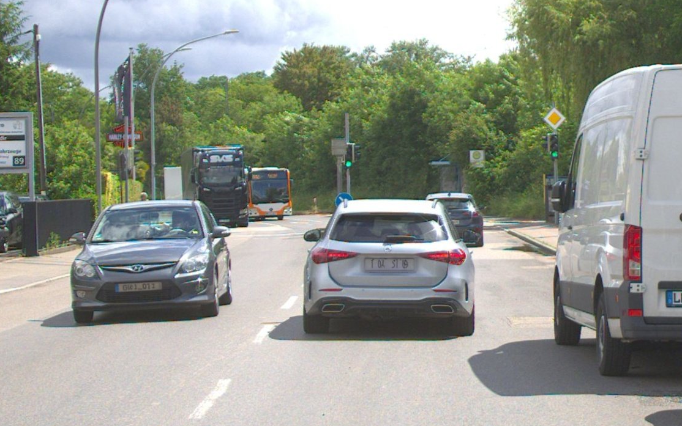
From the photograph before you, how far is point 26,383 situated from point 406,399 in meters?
3.43

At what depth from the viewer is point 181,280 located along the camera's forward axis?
2518 centimetres

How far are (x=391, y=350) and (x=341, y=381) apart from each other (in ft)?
11.1

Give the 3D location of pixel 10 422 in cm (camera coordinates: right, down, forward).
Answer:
(-217, 136, 1383)

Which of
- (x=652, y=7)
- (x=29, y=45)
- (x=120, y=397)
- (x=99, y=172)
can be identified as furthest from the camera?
(x=652, y=7)

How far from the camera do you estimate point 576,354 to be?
19.5 m

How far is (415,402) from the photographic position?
589 inches

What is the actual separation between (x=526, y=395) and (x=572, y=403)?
0.66m

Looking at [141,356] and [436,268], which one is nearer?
[141,356]

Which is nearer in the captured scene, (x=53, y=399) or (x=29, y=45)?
(x=53, y=399)

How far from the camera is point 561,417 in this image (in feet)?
46.2

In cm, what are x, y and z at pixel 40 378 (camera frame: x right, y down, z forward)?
(-245, 134, 1716)

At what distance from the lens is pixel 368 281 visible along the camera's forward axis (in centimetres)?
2087

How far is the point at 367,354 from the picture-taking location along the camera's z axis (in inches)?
758

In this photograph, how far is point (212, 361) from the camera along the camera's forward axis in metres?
18.4

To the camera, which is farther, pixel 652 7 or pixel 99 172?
pixel 652 7

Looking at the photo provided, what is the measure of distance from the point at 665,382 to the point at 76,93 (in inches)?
2283

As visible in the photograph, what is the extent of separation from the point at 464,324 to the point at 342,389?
514 centimetres

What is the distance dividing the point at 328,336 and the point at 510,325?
2911 mm

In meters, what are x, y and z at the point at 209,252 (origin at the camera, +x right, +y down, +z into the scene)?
(-1.62, 0.48, 25.79)

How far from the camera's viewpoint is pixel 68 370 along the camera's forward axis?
58.3 ft

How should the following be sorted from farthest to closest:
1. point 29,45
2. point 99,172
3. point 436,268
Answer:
point 29,45 > point 99,172 > point 436,268

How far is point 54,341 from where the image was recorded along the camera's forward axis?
21733mm
